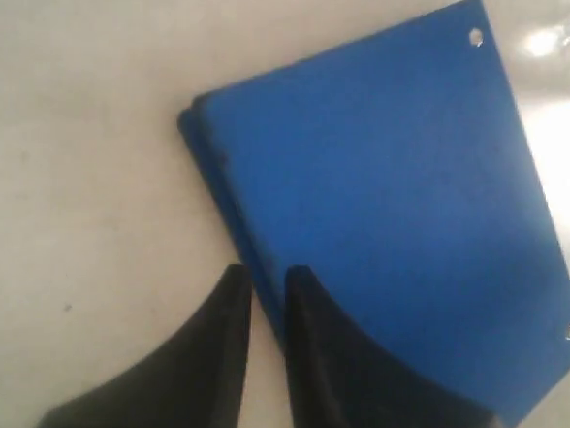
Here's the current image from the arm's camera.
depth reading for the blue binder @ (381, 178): 7.2 inches
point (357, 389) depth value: 2.6 inches
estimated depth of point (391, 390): 2.6 inches
